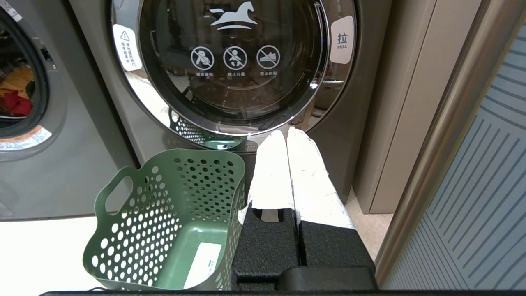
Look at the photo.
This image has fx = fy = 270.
Input: If a robot that mixes up left and right were told to grab the one on the left in this view, which of the paper label seen at [342, 27] or the white label seen at [123, 33] would it grab?
Output: the paper label
Input: Would the white label seen at [123, 33] sit on the right once the photo is rotated through 180 degrees?
Output: yes
Input: Rotate the picture 90 degrees anticlockwise: which edge, top or bottom, is the paper label seen at [342, 27] now closer to?
Output: top
